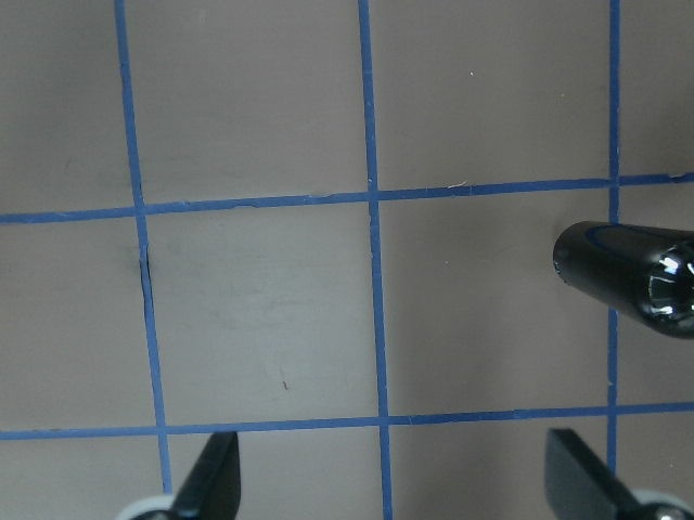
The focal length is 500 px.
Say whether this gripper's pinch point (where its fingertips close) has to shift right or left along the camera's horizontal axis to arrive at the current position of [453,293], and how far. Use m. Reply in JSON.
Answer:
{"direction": "right", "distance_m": 0.094}

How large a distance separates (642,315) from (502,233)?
0.19 m

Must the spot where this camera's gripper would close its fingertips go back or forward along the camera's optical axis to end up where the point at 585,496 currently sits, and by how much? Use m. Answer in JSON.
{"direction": "back", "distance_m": 0.039}

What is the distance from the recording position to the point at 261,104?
50.3 centimetres

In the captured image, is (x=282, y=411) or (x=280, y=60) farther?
(x=282, y=411)

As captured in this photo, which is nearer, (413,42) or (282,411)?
(413,42)

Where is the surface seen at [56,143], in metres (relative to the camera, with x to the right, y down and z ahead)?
(-0.302, -0.119, 0.512)

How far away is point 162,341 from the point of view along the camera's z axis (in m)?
0.53

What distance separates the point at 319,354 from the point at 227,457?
40.1cm

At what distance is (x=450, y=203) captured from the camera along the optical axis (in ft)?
1.67

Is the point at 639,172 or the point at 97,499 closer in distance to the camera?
the point at 639,172

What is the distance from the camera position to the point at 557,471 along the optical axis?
0.14 meters

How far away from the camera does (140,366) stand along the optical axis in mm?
537

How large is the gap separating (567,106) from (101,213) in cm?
48.5

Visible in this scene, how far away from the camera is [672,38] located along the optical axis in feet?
1.59

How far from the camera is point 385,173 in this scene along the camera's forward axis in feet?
1.67

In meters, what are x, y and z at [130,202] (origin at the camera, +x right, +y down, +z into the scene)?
(-0.228, -0.059, 0.517)

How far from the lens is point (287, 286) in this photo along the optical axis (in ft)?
1.72

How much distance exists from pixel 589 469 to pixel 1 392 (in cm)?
61.8

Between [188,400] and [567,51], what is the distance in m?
0.53

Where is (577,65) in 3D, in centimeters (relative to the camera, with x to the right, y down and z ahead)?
(22.1, -19.0, 49.1)

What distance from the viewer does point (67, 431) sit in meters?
0.55

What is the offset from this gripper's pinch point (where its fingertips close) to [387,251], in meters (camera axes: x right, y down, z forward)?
(0.025, -0.066, 0.356)

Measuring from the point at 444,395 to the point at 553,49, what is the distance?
1.205 ft

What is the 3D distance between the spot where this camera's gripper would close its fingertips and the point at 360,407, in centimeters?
38.9
